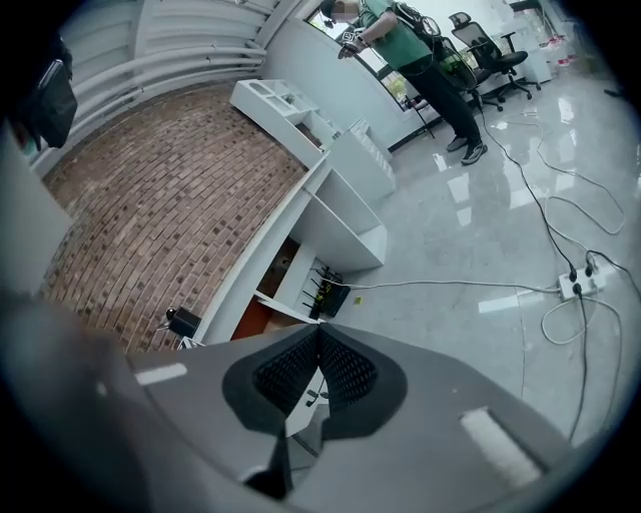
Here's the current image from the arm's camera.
Operator: What is the distance between the camera and the point at (275, 319)?
a) 12.6 cm b) 52.2 cm c) 25.6 cm
Robot: b
Operator: What is the distance between the camera and the point at (331, 269)?
a) 268.2 cm b) 128.9 cm
Robot: b
Operator: What is the distance between the camera and the point at (413, 315)?
a) 63.1 cm b) 20.4 cm c) 35.8 cm
Robot: a
Operator: What is the distance between the camera and the point at (225, 189)?
a) 569.1 cm b) 316.2 cm c) 97.6 cm d) 175.6 cm
Robot: c
